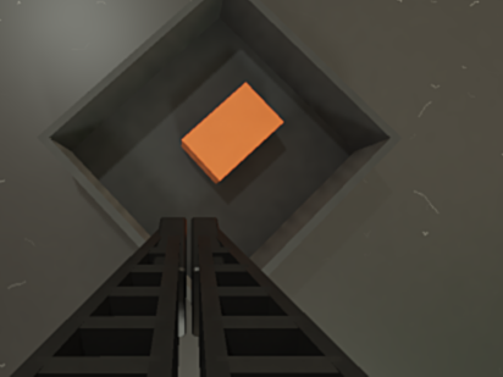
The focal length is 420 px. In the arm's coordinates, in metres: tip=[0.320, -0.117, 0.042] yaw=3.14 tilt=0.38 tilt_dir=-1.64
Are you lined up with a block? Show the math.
Block: at (231, 133)
Spot straight below the gripper: (183, 231)
Gap right in the picture ≈ 0.028 m
Gap up in the picture ≈ 0.058 m
Picture right, in the arm's axes = (cos(yaw), sin(yaw)) = (cos(3.14), sin(3.14)) = (-1.000, 0.002)
Picture up, in the arm's axes = (-sin(yaw), cos(yaw)) = (-0.002, -1.000)
Move = gap right × picture right + gap up × picture up = 0.028 × (-1.000, 0.002) + 0.058 × (-0.002, -1.000) = (-0.028, -0.058) m
Target = tip + move = (0.320, -0.117) + (-0.028, -0.058) = (0.292, -0.175) m
Distance to move = √((-0.028)² + (-0.058)²) = 0.064 m
Lined up (within 0.02 m)? 0.064 ≥ 0.02, so no
